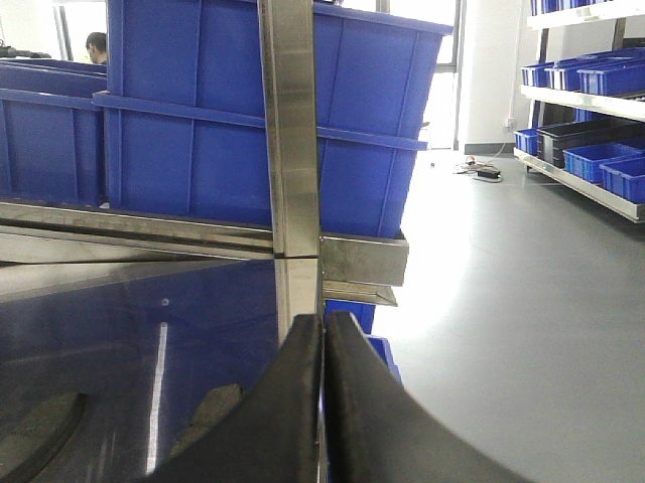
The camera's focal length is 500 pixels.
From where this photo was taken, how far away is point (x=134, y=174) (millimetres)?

732 millimetres

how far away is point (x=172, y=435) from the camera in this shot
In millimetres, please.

352 millimetres

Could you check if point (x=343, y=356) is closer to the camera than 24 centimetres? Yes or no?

yes

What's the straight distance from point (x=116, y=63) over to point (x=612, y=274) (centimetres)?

280.7 centimetres

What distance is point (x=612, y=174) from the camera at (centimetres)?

330.9 centimetres

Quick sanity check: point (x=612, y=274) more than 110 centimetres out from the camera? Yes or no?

yes

